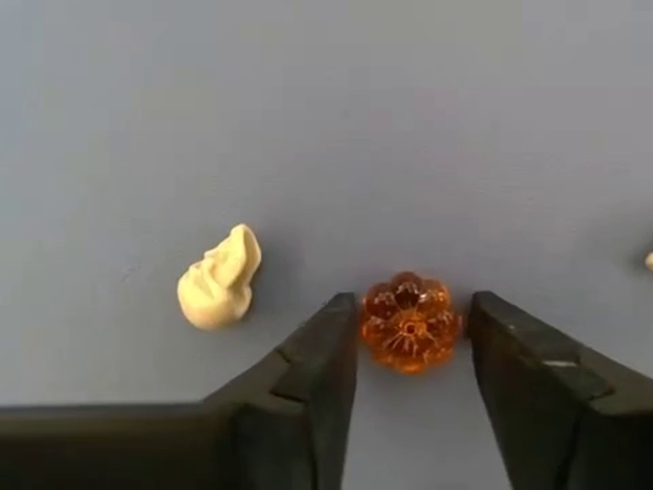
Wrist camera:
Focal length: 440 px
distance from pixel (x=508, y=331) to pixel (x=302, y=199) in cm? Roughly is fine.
Approx. 5 centimeters.
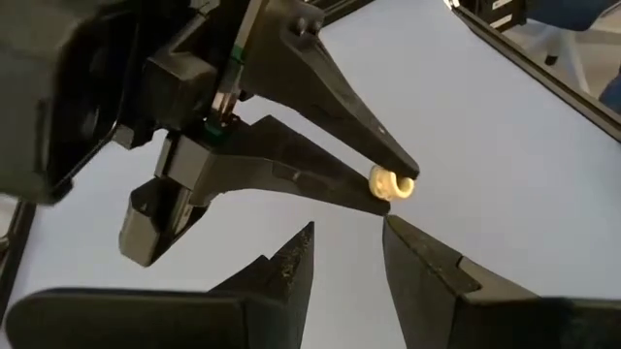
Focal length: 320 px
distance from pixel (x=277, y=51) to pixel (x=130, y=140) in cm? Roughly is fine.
Approx. 6 centimeters.
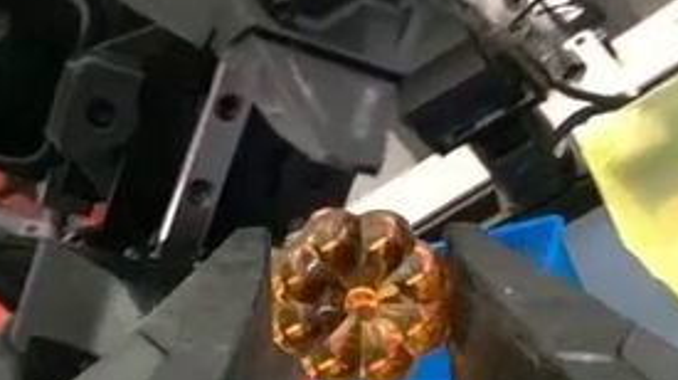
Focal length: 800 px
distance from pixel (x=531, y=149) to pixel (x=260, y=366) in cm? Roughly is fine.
Approx. 48 centimeters.
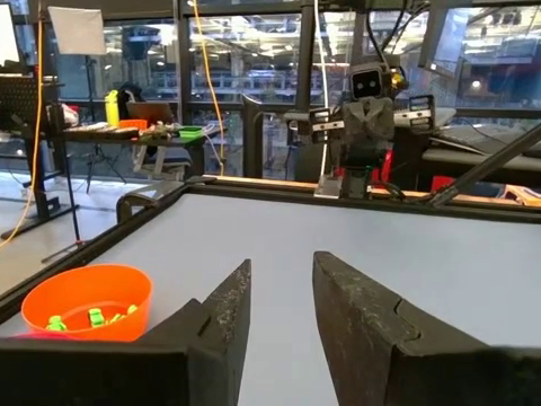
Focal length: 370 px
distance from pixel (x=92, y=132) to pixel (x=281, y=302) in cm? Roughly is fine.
Approx. 219 centimeters.
